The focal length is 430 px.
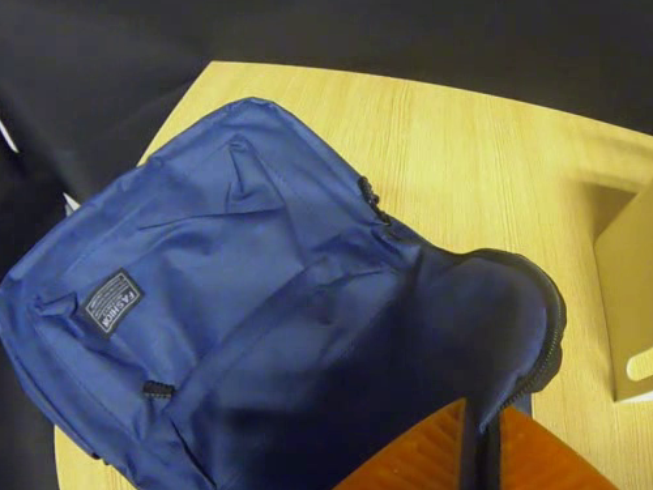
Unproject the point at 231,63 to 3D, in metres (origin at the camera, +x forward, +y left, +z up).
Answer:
(0.552, 0.158, 0.288)

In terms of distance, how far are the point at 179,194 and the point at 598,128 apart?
1.921 feet

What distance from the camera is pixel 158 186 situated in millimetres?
304

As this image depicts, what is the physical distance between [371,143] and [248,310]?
29.3 cm

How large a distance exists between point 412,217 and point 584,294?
0.210 m

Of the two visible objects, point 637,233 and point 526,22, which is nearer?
point 637,233

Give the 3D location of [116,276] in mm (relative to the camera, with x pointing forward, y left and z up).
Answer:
(284, 160, -25)

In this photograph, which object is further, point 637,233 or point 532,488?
point 637,233

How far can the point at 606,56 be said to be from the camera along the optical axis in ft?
1.299

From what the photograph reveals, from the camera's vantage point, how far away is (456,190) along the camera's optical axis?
45.5cm

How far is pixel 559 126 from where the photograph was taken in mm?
519

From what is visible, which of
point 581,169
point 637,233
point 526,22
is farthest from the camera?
point 581,169

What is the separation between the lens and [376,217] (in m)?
0.337

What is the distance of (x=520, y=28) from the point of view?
399mm

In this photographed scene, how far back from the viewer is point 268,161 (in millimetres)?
332

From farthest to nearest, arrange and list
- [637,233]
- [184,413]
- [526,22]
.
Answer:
[526,22] > [637,233] > [184,413]

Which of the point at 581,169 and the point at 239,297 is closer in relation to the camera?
the point at 239,297

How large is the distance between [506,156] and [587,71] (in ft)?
0.598

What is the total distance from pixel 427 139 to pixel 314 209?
0.247 metres

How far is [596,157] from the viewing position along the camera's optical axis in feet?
1.602

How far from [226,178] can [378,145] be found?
0.231 metres

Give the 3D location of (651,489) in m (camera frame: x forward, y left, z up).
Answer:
(0.248, -0.283, -0.282)

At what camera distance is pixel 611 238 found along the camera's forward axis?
37.6cm
